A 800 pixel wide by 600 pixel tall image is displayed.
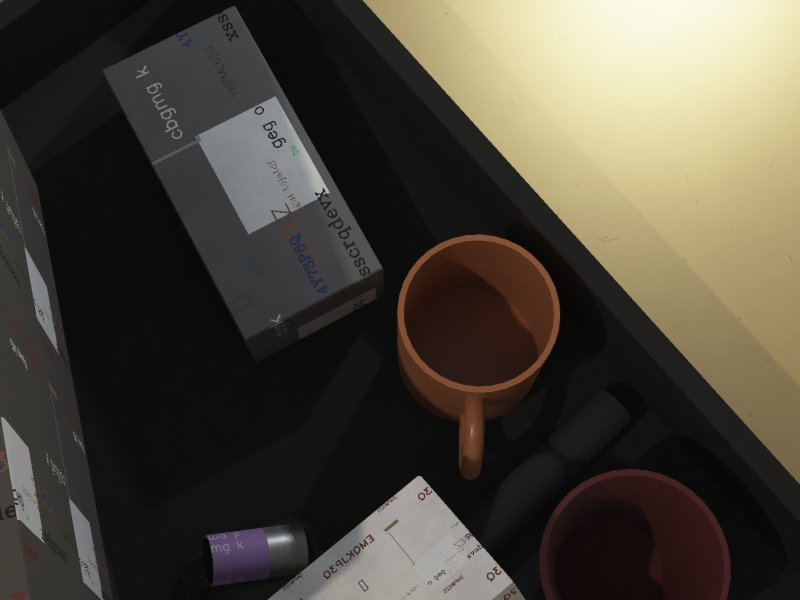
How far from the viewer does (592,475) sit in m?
0.71

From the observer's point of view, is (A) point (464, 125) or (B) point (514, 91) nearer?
(A) point (464, 125)

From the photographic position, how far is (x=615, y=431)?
0.70m

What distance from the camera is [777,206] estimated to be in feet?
2.47

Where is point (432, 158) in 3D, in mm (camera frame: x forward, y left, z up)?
(748, -19, 81)

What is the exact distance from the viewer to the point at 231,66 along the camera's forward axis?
0.71 m

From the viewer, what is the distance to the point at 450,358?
724 mm

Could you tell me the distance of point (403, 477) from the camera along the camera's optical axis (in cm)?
71.2

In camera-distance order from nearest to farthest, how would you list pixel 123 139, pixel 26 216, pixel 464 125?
pixel 26 216
pixel 464 125
pixel 123 139

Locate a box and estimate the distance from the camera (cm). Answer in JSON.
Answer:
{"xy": [246, 183], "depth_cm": 69.4}

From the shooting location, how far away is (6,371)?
485mm

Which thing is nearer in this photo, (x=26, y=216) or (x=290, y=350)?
(x=26, y=216)

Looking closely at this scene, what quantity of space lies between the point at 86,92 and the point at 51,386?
0.790 feet

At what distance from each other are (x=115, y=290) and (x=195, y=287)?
0.04m

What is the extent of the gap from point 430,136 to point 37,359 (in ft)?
0.85

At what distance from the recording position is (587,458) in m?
0.69

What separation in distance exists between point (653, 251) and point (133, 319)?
11.73 inches

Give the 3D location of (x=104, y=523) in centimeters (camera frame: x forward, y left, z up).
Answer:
(70.5, 16.0, -12.1)
